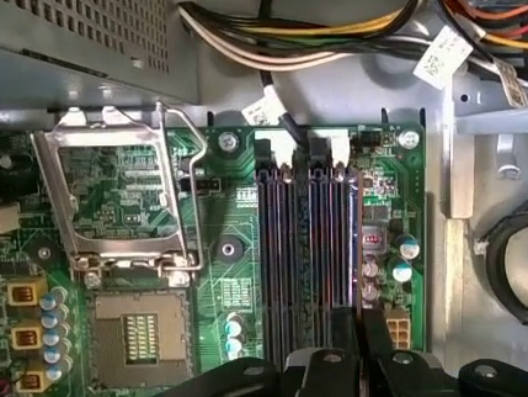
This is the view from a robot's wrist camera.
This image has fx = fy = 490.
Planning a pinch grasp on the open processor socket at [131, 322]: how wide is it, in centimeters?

4.0 cm.

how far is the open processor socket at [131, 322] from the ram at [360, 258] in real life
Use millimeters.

98 mm.

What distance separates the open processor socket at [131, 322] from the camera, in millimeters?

201 mm.

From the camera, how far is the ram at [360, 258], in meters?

0.195 m.

